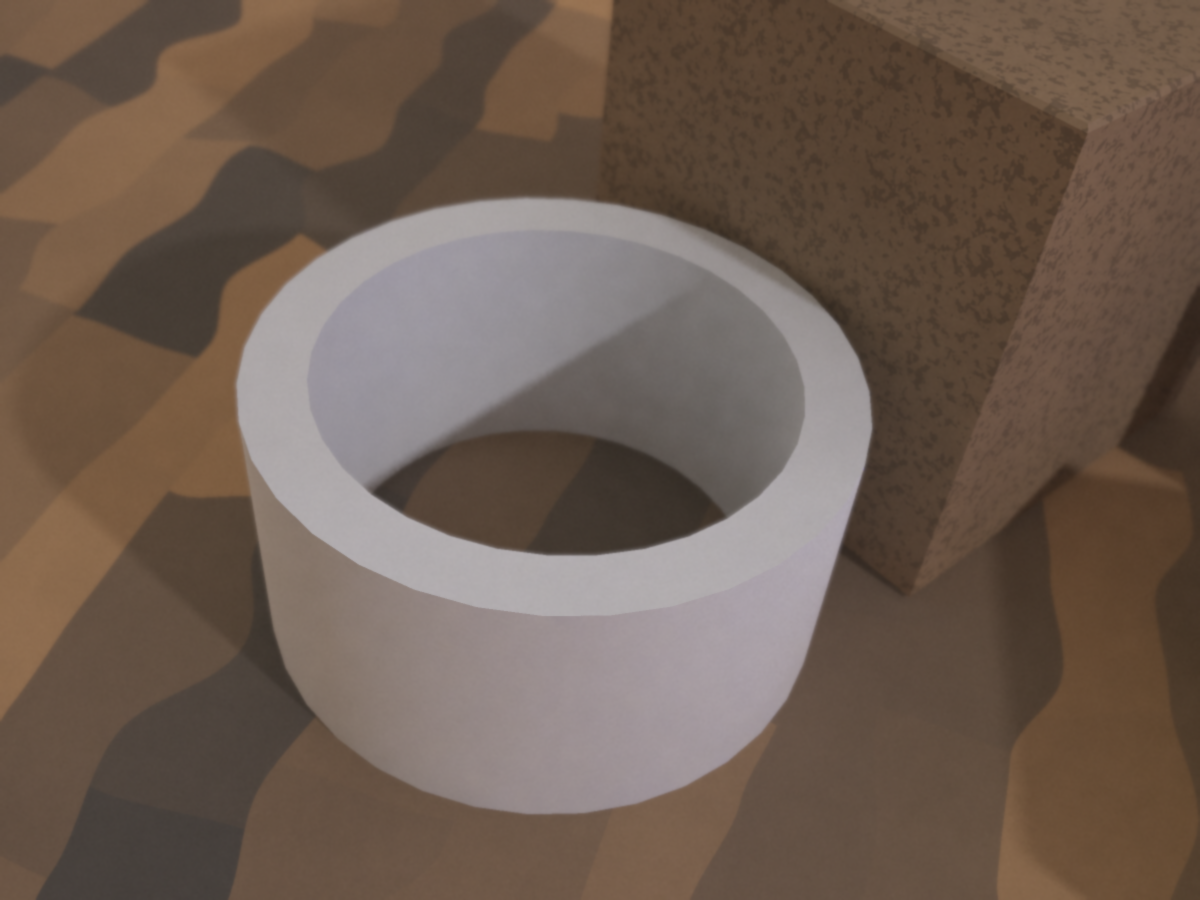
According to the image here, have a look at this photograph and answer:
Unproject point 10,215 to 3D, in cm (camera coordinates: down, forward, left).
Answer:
(-5.5, 29.2, 13.8)

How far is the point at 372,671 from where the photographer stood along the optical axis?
0.578 feet

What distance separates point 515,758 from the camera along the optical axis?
7.09 inches

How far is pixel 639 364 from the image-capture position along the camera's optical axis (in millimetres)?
236

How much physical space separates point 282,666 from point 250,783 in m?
0.02

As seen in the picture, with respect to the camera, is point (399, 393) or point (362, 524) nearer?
point (362, 524)

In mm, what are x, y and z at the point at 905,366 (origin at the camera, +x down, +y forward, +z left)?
(-14, 204, -50)

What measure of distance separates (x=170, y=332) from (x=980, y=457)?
167 mm

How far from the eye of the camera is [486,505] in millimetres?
236

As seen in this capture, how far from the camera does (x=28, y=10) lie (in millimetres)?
366

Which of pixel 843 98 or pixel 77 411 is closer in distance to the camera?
pixel 843 98

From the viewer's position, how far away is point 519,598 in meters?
0.16

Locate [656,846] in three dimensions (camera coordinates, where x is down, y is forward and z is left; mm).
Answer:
(60, 188, -9)

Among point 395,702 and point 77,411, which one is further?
point 77,411

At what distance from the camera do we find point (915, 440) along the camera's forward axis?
0.21 metres

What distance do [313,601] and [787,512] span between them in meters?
0.07

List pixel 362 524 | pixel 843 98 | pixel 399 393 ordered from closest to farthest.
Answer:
pixel 362 524
pixel 843 98
pixel 399 393

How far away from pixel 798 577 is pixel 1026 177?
6.3 centimetres

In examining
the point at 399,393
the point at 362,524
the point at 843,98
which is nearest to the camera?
the point at 362,524

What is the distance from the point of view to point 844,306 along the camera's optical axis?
0.685ft

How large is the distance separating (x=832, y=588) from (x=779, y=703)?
0.03 metres

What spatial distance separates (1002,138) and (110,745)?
0.16m

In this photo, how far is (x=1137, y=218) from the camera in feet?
0.63
